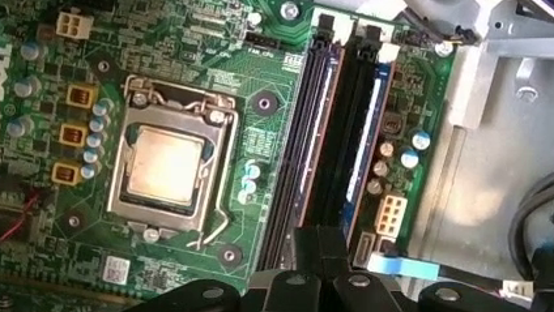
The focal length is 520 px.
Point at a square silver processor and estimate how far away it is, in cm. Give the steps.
Location: (180, 129)
Edges: (161, 235), (185, 86)
Span in pixels = sqrt((185 - 161)**2 + (235 - 86)**2) = 151 px
True span ~ 7.1 cm
Distance from the camera = focal length * true span / span in pixels = 520 * 7.1 / 151 = 24.5 cm
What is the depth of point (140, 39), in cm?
23.4
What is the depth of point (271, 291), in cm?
11.5
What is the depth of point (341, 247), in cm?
14.2
